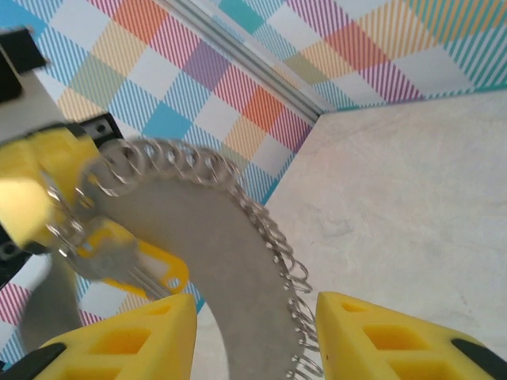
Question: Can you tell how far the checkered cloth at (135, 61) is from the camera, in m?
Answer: 0.693

